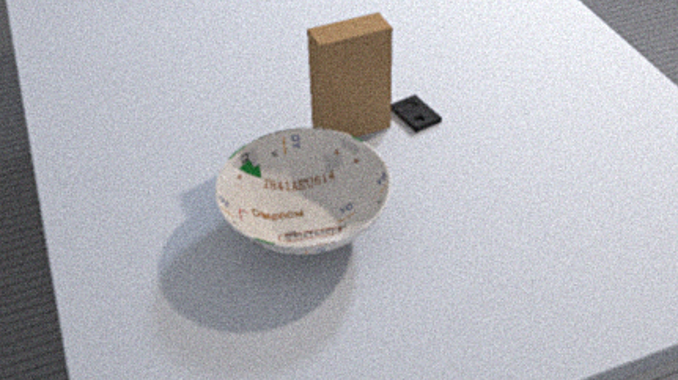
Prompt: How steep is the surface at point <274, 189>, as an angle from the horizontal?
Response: 35 deg.

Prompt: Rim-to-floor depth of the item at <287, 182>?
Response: 62 millimetres.

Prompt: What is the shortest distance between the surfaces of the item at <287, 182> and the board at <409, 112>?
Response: 132 millimetres.

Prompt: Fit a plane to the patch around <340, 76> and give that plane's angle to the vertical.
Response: 0 deg.

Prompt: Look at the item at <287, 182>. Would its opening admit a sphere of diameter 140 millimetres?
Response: Yes.

